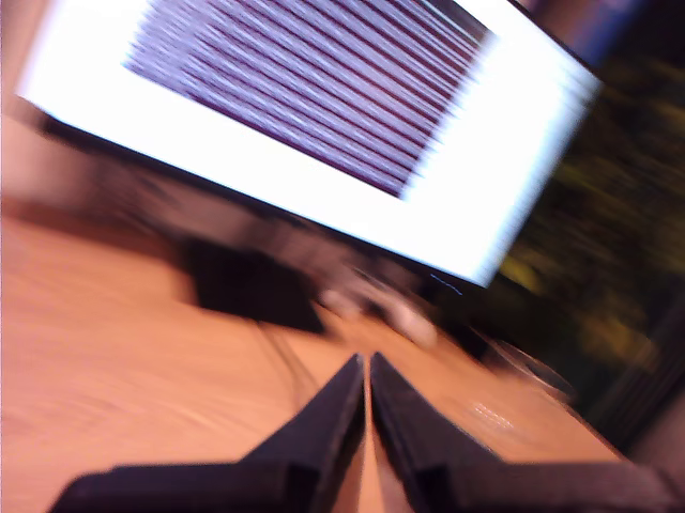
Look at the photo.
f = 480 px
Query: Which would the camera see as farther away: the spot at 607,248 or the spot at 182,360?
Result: The spot at 607,248
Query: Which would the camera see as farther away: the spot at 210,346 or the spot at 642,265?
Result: The spot at 642,265
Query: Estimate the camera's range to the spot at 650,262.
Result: Approx. 109.8cm
